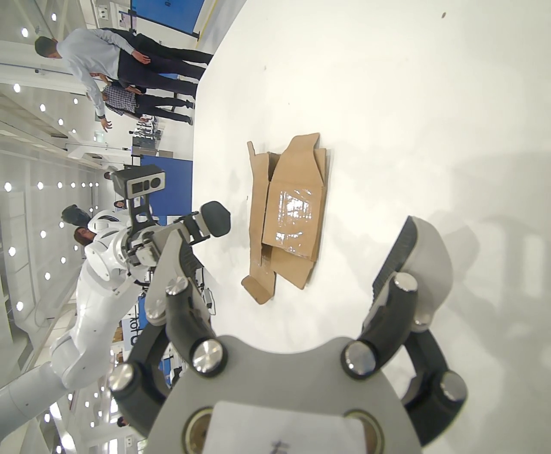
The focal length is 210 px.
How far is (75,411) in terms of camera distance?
313.5 cm

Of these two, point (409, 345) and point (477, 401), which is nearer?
point (409, 345)

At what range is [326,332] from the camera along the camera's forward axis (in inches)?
7.94

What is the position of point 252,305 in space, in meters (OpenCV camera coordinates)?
(-0.046, 0.139, 0.329)

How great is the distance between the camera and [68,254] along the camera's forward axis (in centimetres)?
502.9

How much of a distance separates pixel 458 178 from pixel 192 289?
0.504 ft

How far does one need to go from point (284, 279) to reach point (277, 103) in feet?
0.77

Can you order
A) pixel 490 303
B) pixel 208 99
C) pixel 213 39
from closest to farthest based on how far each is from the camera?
pixel 490 303 < pixel 208 99 < pixel 213 39

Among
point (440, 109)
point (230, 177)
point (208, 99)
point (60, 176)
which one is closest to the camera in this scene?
point (440, 109)

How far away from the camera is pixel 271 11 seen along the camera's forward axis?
30.3 centimetres

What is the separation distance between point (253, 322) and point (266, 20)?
479mm

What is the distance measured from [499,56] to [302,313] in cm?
25.1

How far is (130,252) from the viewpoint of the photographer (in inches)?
11.75

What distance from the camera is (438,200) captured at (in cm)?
12.9

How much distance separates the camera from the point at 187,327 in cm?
6.7

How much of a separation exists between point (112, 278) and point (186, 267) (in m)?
0.37

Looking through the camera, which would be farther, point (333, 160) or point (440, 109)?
point (333, 160)

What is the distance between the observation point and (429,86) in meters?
0.13

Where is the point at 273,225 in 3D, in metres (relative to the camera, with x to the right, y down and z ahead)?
(-0.009, 0.009, 0.255)

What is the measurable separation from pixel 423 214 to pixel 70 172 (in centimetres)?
722.9

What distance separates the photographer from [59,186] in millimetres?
4684

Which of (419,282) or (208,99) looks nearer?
(419,282)

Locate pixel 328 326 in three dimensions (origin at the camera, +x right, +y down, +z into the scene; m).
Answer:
(0.045, 0.105, 0.200)
